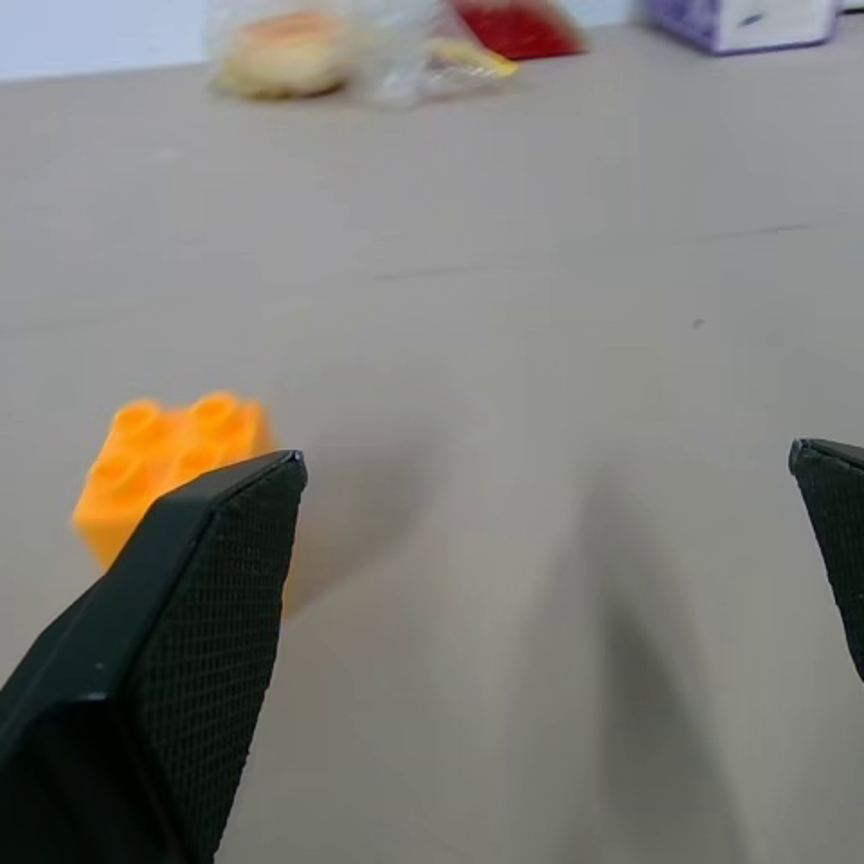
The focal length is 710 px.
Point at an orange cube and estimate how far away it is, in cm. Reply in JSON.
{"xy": [168, 459], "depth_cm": 14.5}
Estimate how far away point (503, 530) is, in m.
0.18
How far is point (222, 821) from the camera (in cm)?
6.9
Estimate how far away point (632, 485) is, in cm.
18.5
